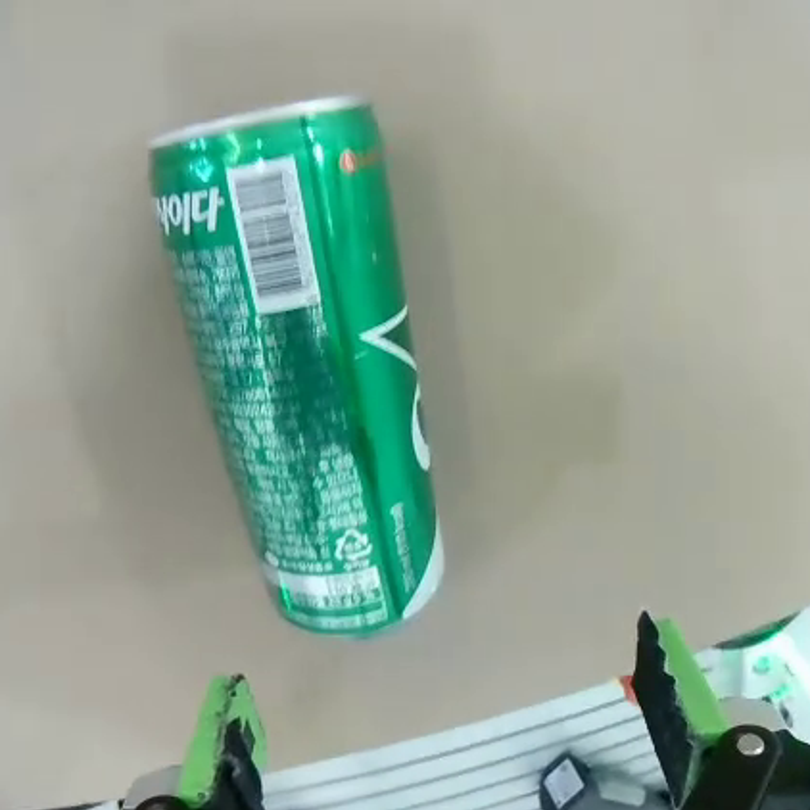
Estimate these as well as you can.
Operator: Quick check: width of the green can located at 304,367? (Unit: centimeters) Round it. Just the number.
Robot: 5
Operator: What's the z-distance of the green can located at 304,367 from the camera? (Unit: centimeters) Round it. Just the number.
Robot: 14
